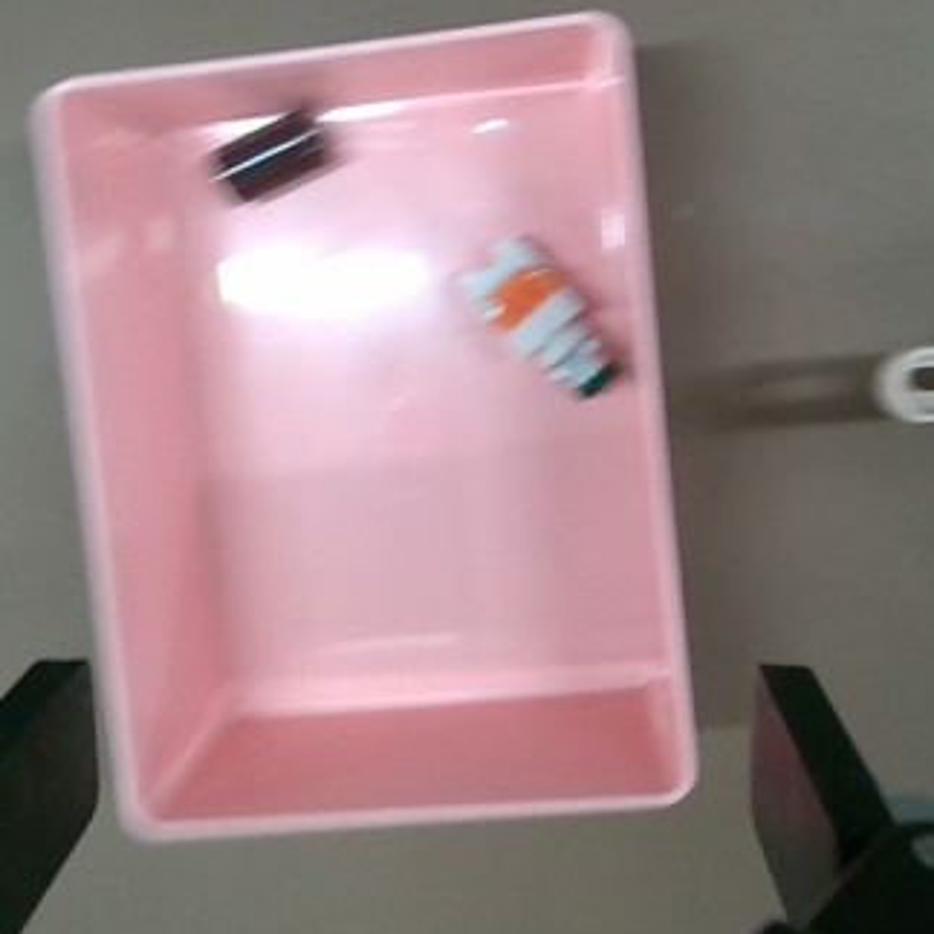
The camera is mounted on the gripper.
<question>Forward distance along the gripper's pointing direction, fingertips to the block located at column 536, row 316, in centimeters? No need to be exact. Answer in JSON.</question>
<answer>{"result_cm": 37}</answer>
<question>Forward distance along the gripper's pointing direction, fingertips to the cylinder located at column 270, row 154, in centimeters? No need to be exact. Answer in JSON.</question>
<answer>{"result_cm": 38}</answer>
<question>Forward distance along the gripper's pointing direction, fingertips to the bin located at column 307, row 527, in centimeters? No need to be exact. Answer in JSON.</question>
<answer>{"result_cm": 39}</answer>
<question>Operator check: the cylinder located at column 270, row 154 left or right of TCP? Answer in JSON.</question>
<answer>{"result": "left"}</answer>
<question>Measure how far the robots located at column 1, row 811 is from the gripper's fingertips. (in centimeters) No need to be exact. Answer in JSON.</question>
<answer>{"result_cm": 6}</answer>
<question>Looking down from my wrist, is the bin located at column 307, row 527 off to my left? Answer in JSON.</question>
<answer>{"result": true}</answer>
